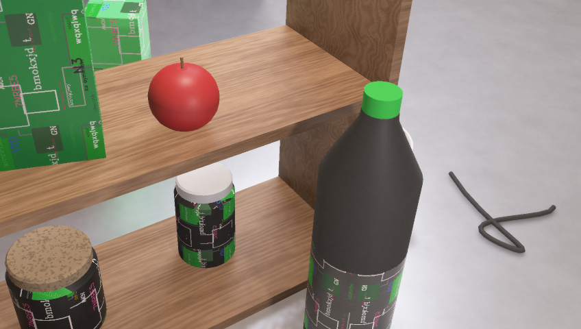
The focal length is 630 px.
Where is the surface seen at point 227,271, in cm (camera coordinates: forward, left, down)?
(73.0, 7.3, 12.3)

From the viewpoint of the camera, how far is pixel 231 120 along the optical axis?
57.3 cm

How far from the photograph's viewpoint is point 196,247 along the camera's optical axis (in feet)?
2.315

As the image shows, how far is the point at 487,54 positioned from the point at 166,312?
85.6 centimetres

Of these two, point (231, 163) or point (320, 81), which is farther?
point (231, 163)

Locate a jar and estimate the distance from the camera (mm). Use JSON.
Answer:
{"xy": [205, 216], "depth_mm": 677}

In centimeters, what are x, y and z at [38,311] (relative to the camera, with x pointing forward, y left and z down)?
(59.2, 23.6, 13.8)

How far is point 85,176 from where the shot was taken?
49.8cm

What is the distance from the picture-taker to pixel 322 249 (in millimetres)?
552

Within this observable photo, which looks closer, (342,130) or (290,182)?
(342,130)

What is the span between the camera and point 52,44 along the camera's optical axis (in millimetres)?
449

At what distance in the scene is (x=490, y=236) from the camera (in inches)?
31.88

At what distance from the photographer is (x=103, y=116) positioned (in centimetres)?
56.8

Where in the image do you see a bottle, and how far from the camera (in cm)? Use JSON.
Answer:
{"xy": [363, 218], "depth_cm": 50.5}

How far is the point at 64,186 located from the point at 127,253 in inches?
10.73

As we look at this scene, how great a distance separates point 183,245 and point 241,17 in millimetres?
730

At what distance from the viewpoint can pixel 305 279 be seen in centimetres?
72.5

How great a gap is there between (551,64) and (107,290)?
94.1cm

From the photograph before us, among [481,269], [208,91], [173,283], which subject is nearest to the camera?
[208,91]
